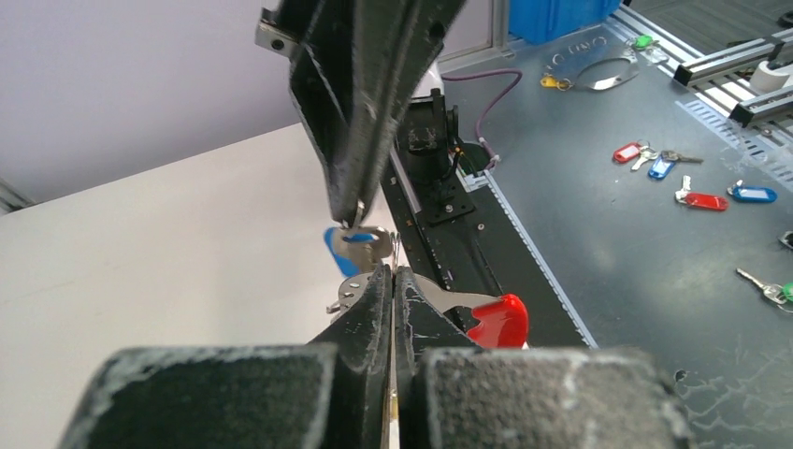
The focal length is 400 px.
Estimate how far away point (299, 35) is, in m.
0.19
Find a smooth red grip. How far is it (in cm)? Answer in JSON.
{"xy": [499, 331], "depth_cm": 18.0}
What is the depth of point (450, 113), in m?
0.53
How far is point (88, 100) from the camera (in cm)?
70.5
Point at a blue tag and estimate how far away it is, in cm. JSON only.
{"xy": [662, 167], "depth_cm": 56.6}
